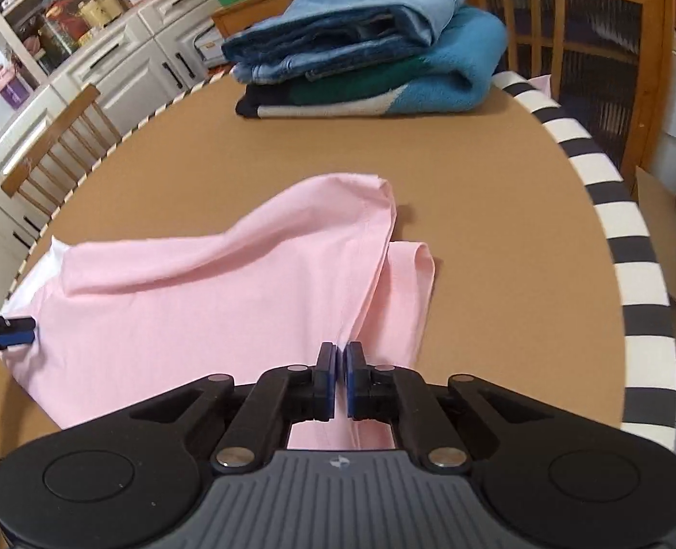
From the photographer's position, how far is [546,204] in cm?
18.5

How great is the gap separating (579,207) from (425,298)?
4.27 inches

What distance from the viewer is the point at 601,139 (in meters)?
0.626

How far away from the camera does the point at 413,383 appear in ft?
0.296

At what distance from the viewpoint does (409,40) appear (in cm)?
22.8

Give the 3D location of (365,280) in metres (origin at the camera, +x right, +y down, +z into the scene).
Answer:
(0.013, 0.003, 0.179)

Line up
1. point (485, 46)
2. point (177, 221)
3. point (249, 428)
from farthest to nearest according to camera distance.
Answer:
point (177, 221)
point (485, 46)
point (249, 428)

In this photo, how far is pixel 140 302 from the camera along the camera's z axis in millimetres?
270

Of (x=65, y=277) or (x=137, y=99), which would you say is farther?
(x=137, y=99)

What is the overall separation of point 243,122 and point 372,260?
303 millimetres

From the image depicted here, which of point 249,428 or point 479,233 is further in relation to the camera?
point 479,233

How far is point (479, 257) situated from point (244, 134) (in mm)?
300

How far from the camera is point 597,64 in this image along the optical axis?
1.619ft

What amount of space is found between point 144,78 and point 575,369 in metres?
1.482

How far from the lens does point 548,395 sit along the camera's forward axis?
13.4cm

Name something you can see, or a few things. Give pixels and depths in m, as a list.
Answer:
- pink shirt [200,301]: 0.243 m

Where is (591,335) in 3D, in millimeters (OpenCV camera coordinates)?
(119, 29, 138)

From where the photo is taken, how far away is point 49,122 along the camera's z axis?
85.7 cm
